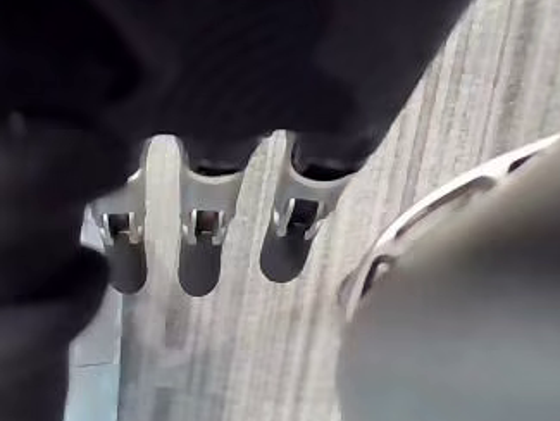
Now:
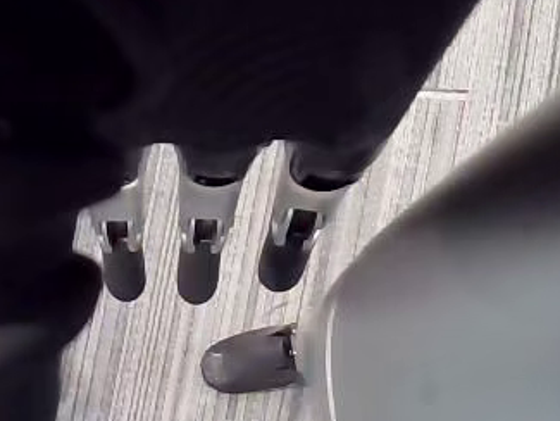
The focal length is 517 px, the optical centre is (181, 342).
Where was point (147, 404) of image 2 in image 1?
[272, 354]
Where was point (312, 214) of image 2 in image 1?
on the gripper
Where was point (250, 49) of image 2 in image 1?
on the gripper
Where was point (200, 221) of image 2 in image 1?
on the gripper
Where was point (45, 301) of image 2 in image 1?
on the gripper
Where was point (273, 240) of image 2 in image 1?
on the gripper
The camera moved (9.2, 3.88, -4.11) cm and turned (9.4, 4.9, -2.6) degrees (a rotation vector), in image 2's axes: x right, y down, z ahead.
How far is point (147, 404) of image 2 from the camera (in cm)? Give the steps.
Match in image 1: (272, 354)
Lens distortion: small
With the camera's turn undone = (272, 354) rotated by (-9.4, -4.9, 2.6) degrees = (226, 443)
Parallax in x = 226 - 147 = 79 px
Pixels from centre = 226 - 181 = 45 px
Depth = (focal length · move right - pixels from centre · move ahead) / parallax = (517 · 9.2 - 45 · (-4.11)) / 79 = (4756.4 - (-184.95)) / 79 = 4941.35 / 79 = 62.5 cm
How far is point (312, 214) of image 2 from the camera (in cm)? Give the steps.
Match in image 1: it moves with the camera, so can't triangulate
Depth ≈ 15.6 cm
